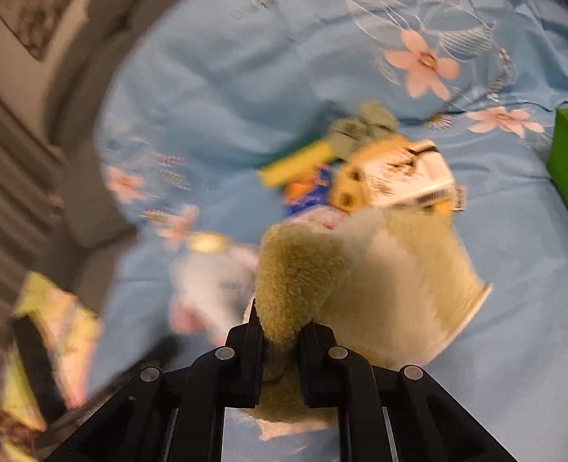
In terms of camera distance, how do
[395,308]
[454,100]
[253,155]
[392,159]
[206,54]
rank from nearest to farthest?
[395,308], [392,159], [454,100], [206,54], [253,155]

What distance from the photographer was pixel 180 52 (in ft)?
0.971

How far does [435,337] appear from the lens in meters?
0.099

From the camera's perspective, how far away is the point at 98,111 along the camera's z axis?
0.530m

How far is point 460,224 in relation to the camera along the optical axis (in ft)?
0.570

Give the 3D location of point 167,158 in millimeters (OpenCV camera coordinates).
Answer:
(-227, -144, 436)

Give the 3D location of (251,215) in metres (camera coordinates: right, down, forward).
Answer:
(-0.046, -0.022, 0.351)

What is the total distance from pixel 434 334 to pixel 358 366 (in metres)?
0.064

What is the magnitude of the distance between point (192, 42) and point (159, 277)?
0.387m

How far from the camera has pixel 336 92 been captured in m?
0.274

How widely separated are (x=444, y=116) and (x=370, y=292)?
0.310 m

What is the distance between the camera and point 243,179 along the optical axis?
429 mm

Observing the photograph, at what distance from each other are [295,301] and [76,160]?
891 millimetres

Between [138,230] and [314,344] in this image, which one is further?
[138,230]

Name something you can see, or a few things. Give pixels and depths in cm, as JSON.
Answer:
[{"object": "white barcoded pack", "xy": [418, 183], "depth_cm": 16.9}, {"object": "orange-blue packet", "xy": [307, 193], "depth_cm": 26.7}, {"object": "olive-and-cream fluffy towel", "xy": [382, 272], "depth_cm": 10.9}]

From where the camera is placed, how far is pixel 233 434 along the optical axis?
163 millimetres

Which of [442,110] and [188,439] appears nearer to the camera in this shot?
[188,439]

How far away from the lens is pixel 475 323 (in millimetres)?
126
